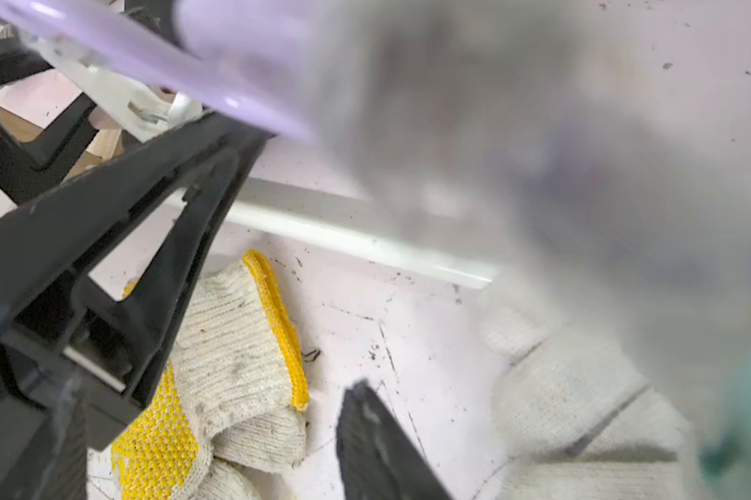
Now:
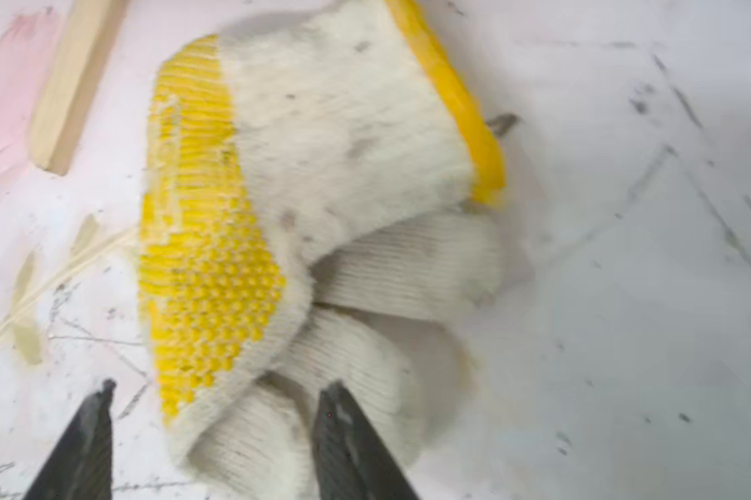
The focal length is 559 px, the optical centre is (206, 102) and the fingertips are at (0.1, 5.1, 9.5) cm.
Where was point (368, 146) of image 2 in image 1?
[242, 369]
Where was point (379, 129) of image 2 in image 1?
[248, 359]
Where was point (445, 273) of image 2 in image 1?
[279, 446]
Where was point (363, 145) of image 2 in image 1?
[240, 368]
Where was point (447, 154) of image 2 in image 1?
[280, 380]
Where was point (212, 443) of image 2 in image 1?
out of view
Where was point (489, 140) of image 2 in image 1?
[301, 373]
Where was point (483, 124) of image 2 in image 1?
[301, 359]
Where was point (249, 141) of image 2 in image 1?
[179, 357]
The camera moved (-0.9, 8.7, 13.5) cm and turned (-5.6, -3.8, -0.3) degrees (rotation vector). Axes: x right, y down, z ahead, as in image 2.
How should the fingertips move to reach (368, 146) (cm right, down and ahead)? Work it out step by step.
In image 1: (242, 369)
Lens distortion: small, but non-square pixels can throw off triangulation
Depth ≈ 15.8 cm
Right of the camera = (x − centre x) × depth ÷ focal length = (368 − 206) × 15.8 ÷ 559 = 4.6 cm
Down from the camera = (y − centre y) × depth ÷ focal length = (146 − 102) × 15.8 ÷ 559 = 1.2 cm
Offset = (right, down, depth) − fingertips = (4.6, 1.2, 15.8) − (0.1, 5.1, 9.5) = (4.5, -3.9, 6.3) cm
Between the fingers? no
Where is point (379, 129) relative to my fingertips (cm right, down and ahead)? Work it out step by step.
In image 1: (248, 359)
Lens distortion: small, but non-square pixels can throw off triangulation
Depth ≈ 15.8 cm
Right of the camera = (x − centre x) × depth ÷ focal length = (379 − 206) × 15.8 ÷ 559 = 4.9 cm
Down from the camera = (y − centre y) × depth ÷ focal length = (129 − 102) × 15.8 ÷ 559 = 0.8 cm
Offset = (right, down, depth) − fingertips = (4.9, 0.8, 15.8) − (0.1, 5.1, 9.5) = (4.8, -4.3, 6.3) cm
Between the fingers? no
